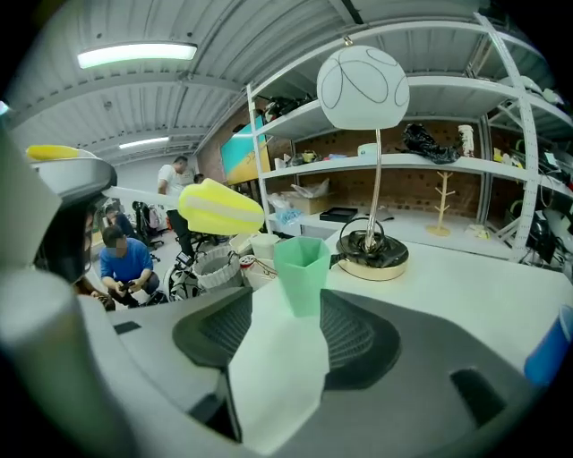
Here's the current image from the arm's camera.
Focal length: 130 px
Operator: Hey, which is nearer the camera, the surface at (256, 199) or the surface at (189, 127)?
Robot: It looks like the surface at (256, 199) is nearer.
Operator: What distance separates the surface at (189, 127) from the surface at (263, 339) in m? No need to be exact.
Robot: Around 4.8m.
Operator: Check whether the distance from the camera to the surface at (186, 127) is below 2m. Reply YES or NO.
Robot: NO
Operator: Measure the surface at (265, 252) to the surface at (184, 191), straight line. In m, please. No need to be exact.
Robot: roughly 1.3m
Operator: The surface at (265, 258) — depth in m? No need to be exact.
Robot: Depth: 1.4m.
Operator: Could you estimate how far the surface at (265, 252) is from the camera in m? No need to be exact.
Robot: 1.3m or so.
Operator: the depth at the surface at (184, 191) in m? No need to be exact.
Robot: I'd say 0.1m.
